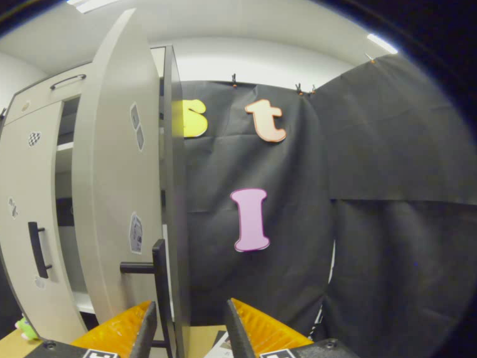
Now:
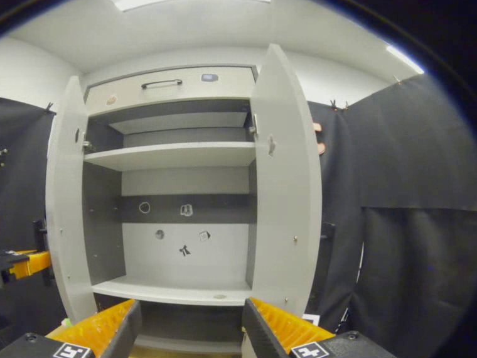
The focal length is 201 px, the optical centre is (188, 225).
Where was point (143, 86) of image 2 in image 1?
[52, 87]
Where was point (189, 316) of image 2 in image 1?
hidden
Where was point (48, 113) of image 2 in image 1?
[1, 119]
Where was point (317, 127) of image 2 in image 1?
[277, 112]
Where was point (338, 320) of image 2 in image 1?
[310, 326]
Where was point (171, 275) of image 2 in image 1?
hidden
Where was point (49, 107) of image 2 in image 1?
[3, 113]
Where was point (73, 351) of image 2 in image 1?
on the gripper
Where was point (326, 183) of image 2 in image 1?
[287, 173]
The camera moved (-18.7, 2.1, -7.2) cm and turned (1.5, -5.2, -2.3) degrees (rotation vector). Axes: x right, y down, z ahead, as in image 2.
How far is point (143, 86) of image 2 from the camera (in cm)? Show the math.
Same point in image 1: (52, 87)
Lens distortion: too large to triangulate
Estimated depth ≈ 42.4 cm
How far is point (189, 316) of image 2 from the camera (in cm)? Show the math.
Same point in image 1: hidden, so can't triangulate
Estimated depth ≈ 76.6 cm
